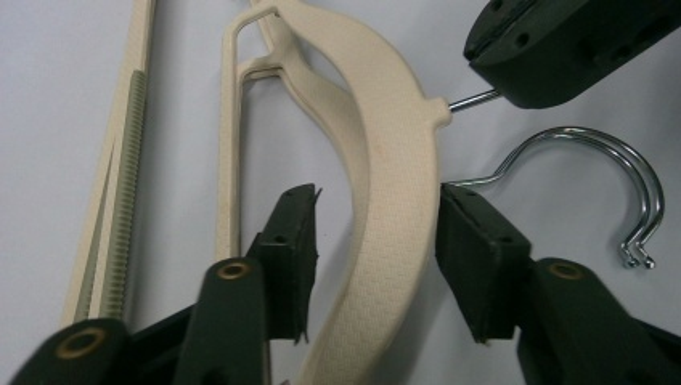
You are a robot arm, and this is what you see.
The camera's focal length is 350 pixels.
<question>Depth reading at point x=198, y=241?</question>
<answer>roughly 137mm</answer>
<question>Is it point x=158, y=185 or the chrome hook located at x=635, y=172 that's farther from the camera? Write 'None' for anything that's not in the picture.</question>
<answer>point x=158, y=185</answer>
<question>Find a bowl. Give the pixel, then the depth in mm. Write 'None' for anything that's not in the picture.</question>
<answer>None</answer>
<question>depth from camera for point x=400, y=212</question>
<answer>roughly 95mm</answer>
